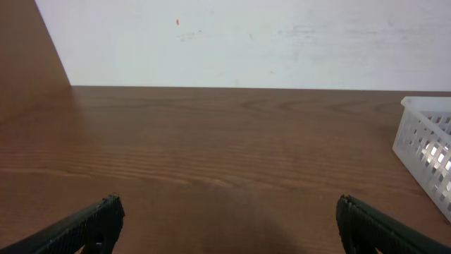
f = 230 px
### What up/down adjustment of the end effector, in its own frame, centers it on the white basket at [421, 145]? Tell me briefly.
Go 8.2 centimetres down.

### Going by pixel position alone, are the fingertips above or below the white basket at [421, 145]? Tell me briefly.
In the image, the fingertips are below the white basket at [421, 145].

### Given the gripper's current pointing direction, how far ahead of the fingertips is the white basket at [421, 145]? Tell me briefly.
The white basket: 18.9 centimetres.

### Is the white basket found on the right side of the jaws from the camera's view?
Yep

